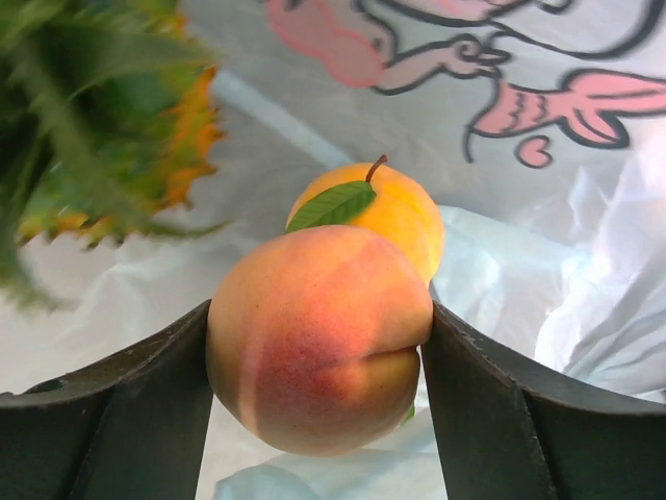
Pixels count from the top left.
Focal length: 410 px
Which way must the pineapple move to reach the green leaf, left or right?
right
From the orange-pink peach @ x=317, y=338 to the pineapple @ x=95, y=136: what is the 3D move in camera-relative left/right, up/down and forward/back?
left: 0.063 meters, up: 0.053 meters and forward: 0.015 meters
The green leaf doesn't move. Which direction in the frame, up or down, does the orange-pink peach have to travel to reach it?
up
